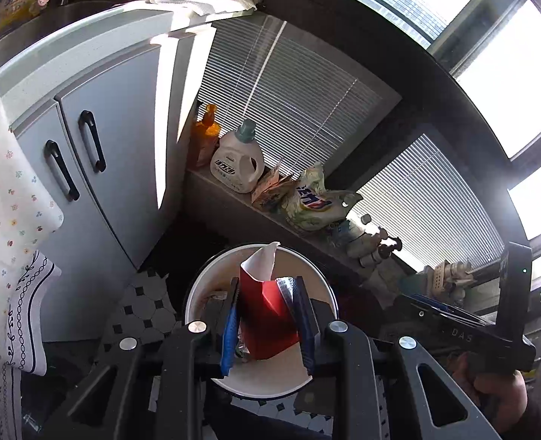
Taking depth into account, what's the distance between the spot at (260, 342) and the spot at (73, 272)? Round it. 47 cm
How far into the scene is the spot at (115, 128), counting from the camera? Round it. 28 cm
Could you estimate how far the spot at (73, 272) is from the camera? Round it. 34 cm
